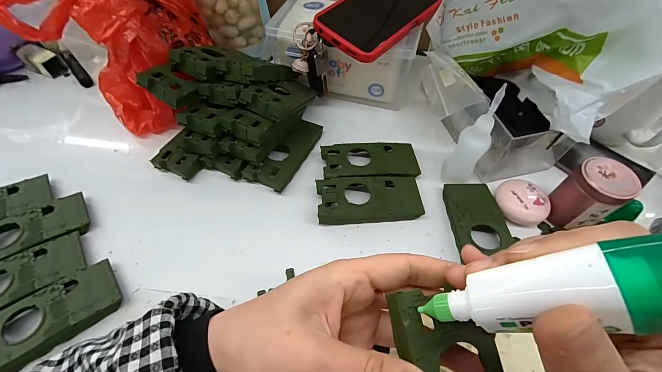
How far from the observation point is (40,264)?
26.7 centimetres

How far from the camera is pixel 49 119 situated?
510mm

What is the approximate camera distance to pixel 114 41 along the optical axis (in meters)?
0.289

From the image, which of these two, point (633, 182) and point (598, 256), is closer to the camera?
point (598, 256)

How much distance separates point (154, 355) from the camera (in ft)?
0.482

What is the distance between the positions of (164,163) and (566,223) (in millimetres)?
410

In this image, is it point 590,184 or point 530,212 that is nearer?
point 590,184

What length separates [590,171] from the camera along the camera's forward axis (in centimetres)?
26.5

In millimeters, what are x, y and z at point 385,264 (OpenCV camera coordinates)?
(30, 44, 173)

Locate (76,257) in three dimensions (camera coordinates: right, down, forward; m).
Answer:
(-0.227, 0.064, 0.275)

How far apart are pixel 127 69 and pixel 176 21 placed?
0.265ft

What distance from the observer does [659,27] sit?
0.699ft

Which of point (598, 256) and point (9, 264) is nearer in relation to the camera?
point (598, 256)

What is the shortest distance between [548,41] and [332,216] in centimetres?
25.5

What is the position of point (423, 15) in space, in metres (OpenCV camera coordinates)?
(0.105, -0.195, 0.351)

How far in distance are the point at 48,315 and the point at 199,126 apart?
0.198 meters

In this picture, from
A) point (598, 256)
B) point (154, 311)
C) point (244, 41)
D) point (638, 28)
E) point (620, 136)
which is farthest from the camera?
point (244, 41)

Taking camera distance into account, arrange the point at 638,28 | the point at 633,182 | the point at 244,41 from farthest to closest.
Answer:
the point at 244,41 → the point at 633,182 → the point at 638,28

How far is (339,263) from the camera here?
6.73 inches

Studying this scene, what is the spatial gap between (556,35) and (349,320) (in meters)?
0.298

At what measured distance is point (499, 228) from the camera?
28.3 centimetres

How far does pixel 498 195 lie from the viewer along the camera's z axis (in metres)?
0.308

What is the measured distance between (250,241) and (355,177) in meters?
0.122
